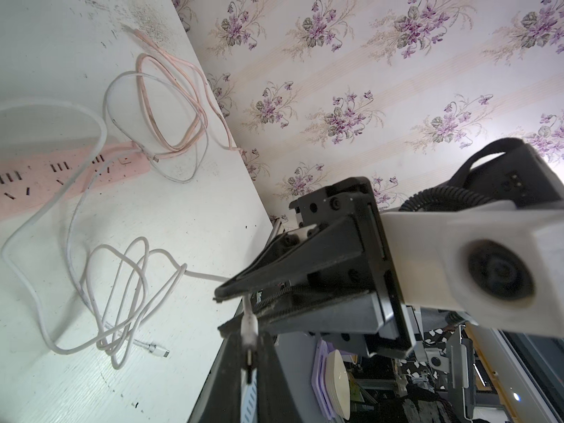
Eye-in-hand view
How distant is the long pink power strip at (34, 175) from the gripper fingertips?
It's 252 mm.
